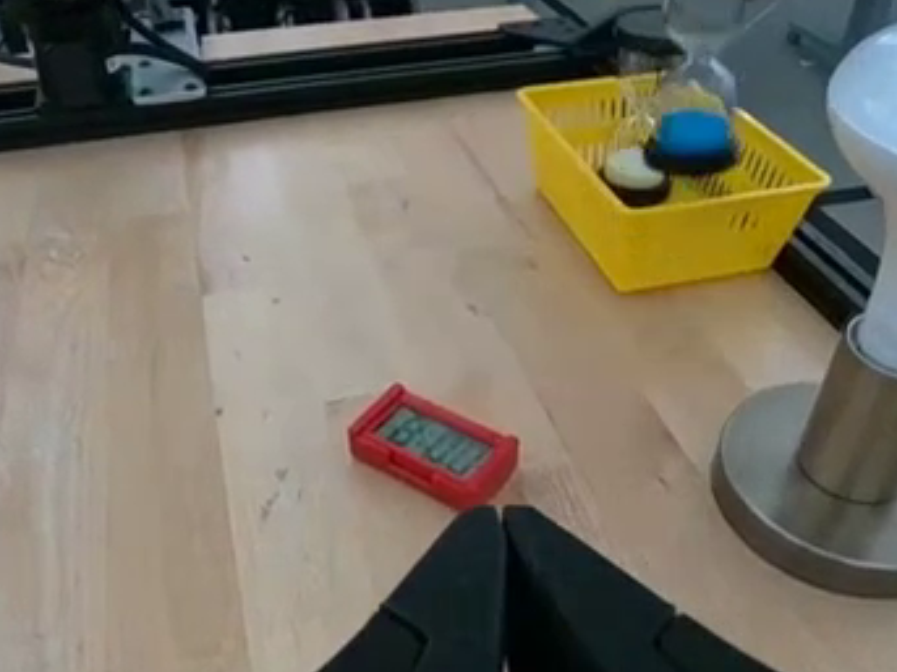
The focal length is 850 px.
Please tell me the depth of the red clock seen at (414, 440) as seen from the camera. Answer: 0.345 m
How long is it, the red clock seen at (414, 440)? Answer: 0.065 m
